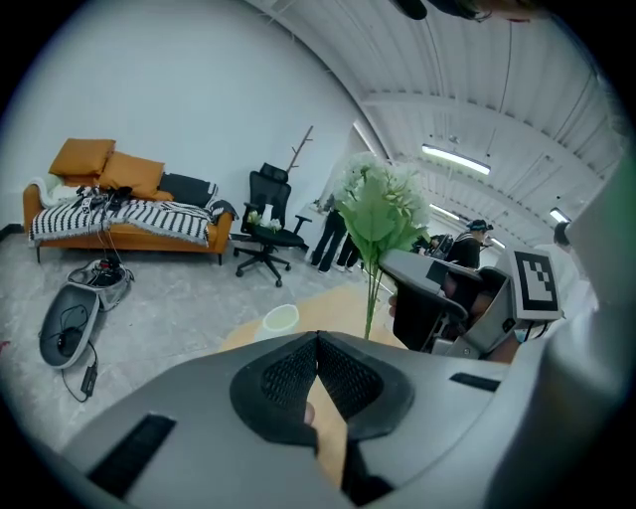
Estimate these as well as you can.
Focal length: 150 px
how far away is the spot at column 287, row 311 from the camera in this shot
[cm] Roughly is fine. 25 cm
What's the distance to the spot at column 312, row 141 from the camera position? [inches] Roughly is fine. 74 in
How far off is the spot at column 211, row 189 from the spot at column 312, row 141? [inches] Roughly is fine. 60 in
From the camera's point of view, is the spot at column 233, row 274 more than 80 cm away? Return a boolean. True
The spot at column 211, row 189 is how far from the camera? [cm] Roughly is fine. 133 cm
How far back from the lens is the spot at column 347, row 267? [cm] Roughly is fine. 264 cm
